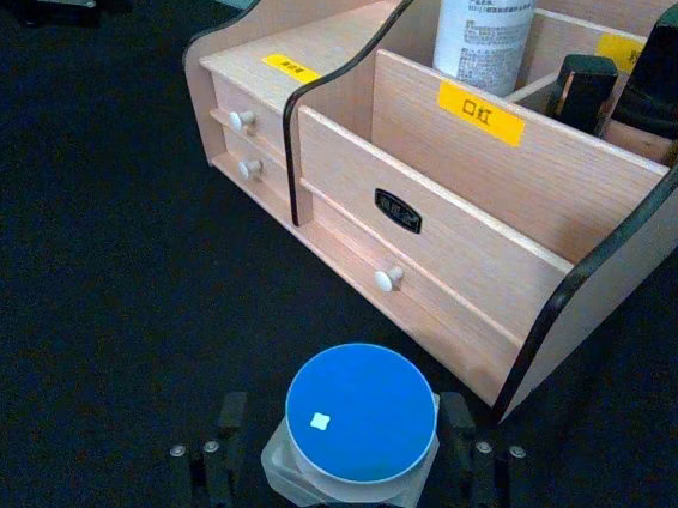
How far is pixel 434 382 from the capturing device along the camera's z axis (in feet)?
0.79

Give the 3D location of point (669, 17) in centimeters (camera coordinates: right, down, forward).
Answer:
(12.2, -8.7, 17.8)

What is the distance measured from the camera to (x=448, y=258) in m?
0.21

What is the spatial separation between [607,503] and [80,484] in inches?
8.92

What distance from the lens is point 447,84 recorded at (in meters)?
0.24

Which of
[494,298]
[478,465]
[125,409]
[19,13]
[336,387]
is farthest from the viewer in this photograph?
[19,13]

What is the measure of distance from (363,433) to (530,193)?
0.469 feet

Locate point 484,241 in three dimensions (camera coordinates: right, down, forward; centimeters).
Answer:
(5.8, -0.5, 18.9)

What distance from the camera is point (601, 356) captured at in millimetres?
245

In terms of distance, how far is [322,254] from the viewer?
0.961 ft

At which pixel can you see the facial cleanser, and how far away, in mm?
[490,18], 216 mm

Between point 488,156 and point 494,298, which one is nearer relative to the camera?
point 494,298

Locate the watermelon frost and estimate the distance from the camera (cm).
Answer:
(362,407), 16.3 cm

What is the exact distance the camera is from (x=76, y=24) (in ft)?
1.07

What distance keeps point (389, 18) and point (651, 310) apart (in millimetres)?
217

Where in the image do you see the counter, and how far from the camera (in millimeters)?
[85,270], 292 millimeters

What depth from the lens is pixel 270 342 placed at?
0.25 meters

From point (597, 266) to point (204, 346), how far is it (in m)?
0.19

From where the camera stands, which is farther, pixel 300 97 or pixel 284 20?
pixel 284 20

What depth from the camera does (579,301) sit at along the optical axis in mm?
173
